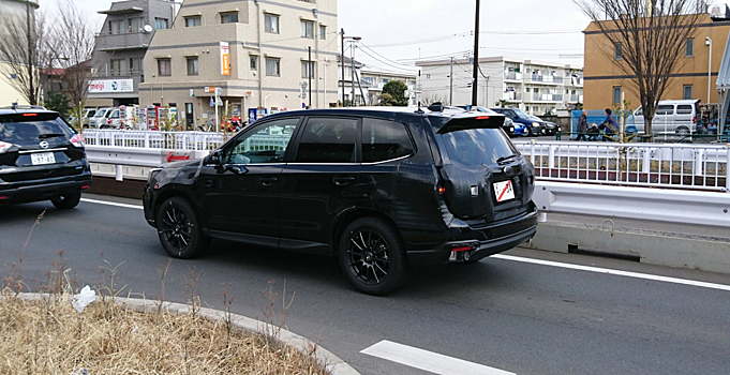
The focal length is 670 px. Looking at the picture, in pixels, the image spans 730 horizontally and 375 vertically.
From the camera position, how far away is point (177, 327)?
4.97 metres

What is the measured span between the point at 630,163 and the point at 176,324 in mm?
10685

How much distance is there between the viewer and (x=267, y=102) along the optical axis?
5412 centimetres

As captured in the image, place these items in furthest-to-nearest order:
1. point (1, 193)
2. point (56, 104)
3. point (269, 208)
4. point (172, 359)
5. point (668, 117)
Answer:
point (56, 104) → point (668, 117) → point (1, 193) → point (269, 208) → point (172, 359)

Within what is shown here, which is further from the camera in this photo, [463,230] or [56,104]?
[56,104]

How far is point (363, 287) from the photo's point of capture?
21.5 feet

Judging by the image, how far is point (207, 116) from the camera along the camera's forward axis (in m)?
52.3

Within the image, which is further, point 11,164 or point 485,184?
point 11,164

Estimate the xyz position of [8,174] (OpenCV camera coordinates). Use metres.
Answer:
(-5.40, -0.20, 10.09)

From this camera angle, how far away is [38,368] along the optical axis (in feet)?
13.4

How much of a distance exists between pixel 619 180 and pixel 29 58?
3322 centimetres

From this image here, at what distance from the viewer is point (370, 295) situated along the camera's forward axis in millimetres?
6578

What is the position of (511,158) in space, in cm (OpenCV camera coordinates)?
(149, -30, 679)

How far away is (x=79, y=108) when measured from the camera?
23.9 metres

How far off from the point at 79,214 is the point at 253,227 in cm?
526

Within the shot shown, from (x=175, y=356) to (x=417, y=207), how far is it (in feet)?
8.64

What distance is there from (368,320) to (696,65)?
4444 cm

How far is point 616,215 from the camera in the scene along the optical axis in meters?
7.89

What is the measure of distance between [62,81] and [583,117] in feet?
107

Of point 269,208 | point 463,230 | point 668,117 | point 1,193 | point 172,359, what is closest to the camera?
point 172,359

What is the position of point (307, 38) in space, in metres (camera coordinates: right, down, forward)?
(-5.04, -13.03, 58.12)

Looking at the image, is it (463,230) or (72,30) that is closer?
(463,230)

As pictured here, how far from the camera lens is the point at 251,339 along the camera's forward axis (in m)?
4.73
